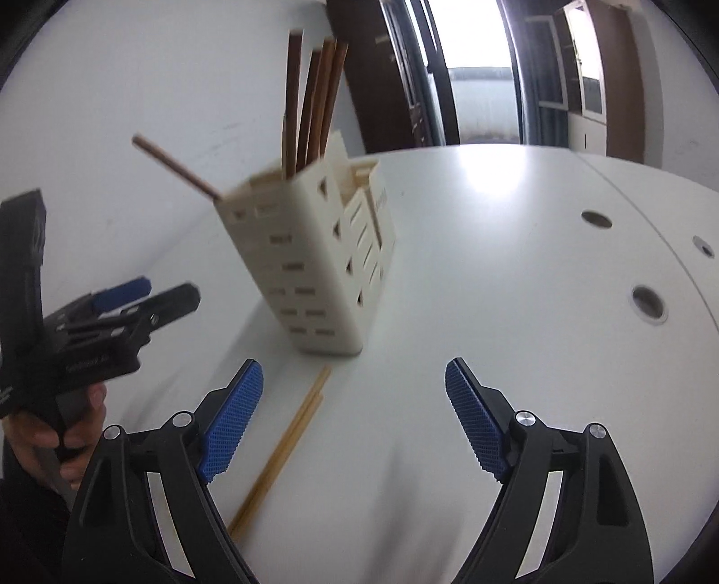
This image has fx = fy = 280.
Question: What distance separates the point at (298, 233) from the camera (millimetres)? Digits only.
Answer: 174

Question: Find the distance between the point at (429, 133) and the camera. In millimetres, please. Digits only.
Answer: 2469

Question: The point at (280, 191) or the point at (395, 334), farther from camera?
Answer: point at (395, 334)

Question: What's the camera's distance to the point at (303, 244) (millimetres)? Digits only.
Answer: 179

